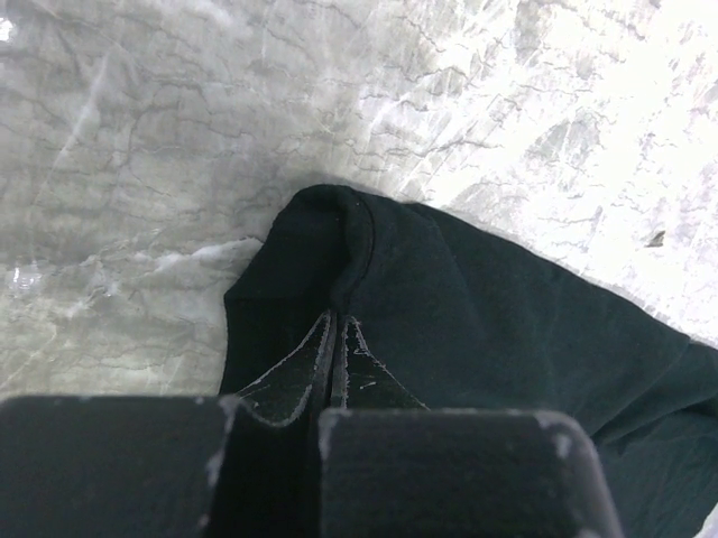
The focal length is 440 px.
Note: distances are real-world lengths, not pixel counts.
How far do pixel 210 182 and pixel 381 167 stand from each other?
0.189 feet

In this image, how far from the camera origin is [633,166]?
0.216 meters

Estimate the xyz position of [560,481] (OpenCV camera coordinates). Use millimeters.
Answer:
(14, 15, 30)

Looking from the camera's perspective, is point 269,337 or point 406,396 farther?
point 269,337

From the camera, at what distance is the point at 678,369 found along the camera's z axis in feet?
0.981

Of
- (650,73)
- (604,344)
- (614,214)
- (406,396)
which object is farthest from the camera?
(604,344)

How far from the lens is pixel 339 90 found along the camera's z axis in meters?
0.134

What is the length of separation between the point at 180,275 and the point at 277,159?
46 millimetres

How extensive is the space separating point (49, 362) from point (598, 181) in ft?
0.756

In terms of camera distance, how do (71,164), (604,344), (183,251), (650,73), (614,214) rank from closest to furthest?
(71,164) → (183,251) → (650,73) → (614,214) → (604,344)

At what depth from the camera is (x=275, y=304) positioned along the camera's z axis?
0.494 ft

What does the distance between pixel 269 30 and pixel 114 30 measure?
0.126 ft

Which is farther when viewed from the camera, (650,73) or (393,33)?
(650,73)

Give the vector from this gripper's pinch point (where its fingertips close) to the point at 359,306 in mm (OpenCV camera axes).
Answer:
(7, -4, 20)

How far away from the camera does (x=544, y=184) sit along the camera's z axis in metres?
0.192

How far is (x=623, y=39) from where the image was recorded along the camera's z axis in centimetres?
18.0

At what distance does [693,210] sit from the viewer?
257mm

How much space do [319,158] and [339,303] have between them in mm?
53

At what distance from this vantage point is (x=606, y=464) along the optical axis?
317mm

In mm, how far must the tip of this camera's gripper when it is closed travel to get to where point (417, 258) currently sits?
42

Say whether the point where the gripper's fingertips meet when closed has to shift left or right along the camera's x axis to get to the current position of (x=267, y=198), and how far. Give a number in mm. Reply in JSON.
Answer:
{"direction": "left", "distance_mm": 22}

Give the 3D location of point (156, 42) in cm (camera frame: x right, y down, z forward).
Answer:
(-5.0, -5.8, 10.9)

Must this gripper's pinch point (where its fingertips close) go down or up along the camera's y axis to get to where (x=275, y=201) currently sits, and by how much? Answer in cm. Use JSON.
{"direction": "up", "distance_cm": 4.0}

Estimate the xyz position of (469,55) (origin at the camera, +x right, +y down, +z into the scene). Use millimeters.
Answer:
(39, -75, 150)

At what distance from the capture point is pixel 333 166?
143mm

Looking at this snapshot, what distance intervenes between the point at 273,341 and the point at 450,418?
0.422ft

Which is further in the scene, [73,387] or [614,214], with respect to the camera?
[614,214]
